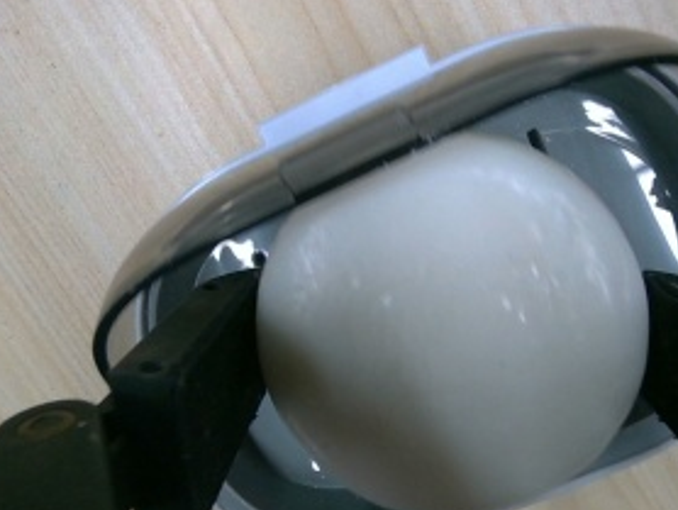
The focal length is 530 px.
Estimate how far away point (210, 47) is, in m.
0.137
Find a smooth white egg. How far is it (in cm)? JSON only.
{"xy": [449, 333], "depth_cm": 6.9}
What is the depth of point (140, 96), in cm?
14.0
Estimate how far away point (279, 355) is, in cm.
7.6
